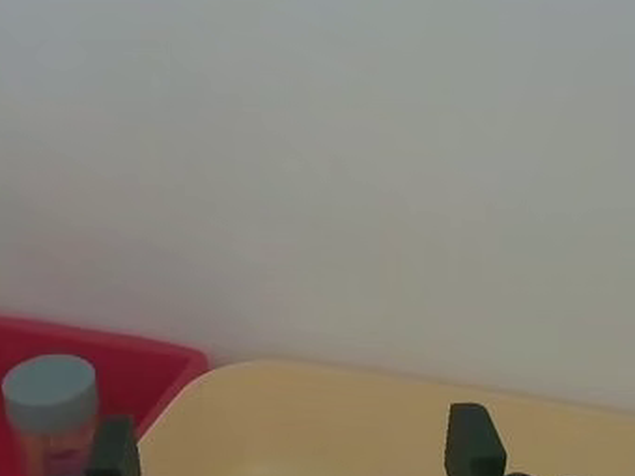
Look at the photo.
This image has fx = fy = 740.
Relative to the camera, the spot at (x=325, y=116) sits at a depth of 38.9 centimetres.
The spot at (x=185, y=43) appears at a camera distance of 39.8 centimetres.
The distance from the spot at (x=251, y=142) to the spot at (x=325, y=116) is 4.7 centimetres.
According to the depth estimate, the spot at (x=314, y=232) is 41.7 centimetres from the camera.
